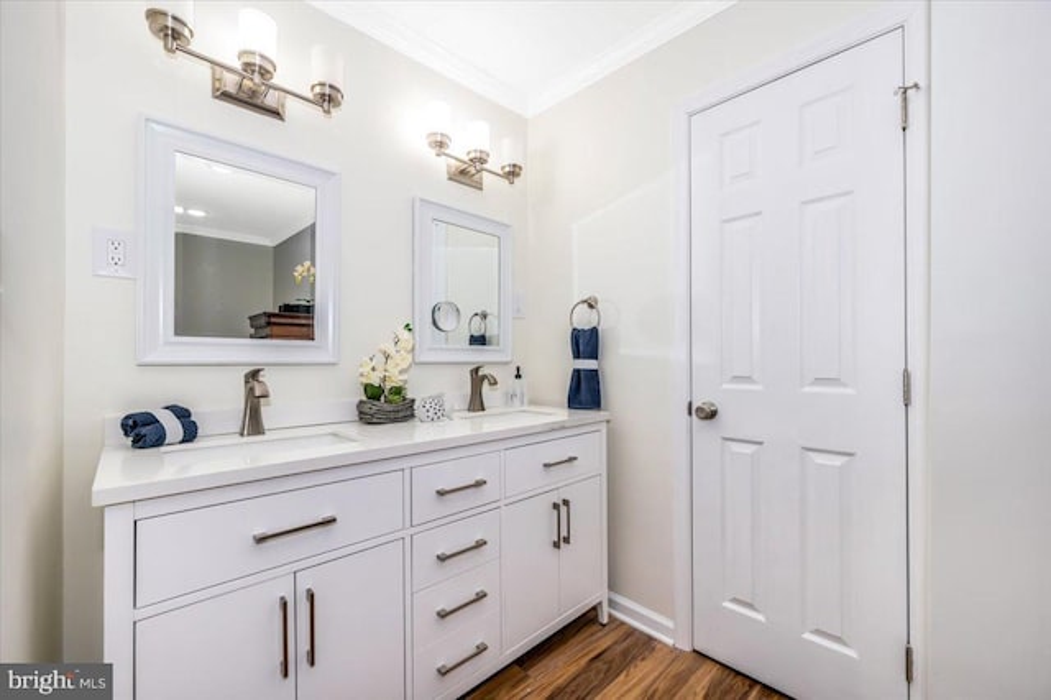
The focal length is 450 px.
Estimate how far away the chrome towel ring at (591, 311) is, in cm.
209.6
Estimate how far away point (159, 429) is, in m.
1.240
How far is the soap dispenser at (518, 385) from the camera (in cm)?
224.0
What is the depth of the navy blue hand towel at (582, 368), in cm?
202.3
